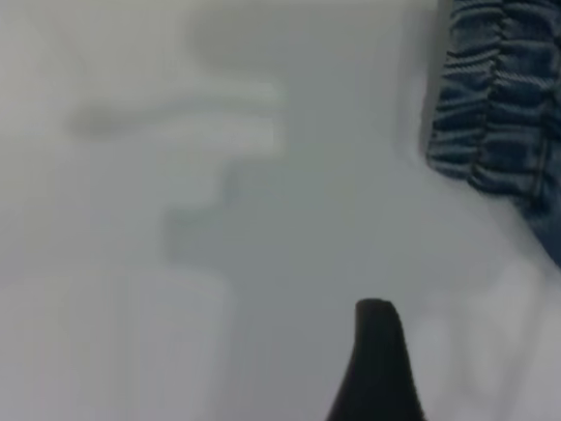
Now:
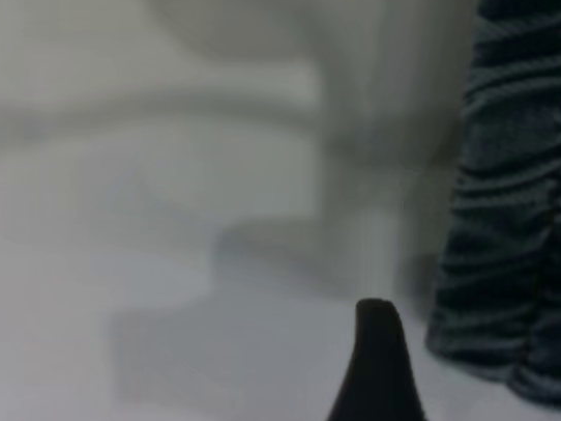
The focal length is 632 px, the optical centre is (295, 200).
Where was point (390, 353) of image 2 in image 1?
on the gripper
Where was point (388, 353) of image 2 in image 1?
on the gripper
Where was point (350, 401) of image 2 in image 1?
on the gripper
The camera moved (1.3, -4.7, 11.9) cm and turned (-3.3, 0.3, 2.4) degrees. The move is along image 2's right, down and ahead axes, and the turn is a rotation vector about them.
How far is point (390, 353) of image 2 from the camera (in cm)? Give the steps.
Same point in image 1: it moves with the camera, so can't triangulate
Depth ≈ 10.4 cm
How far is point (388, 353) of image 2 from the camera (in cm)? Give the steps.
Same point in image 1: it moves with the camera, so can't triangulate
Depth ≈ 10.4 cm
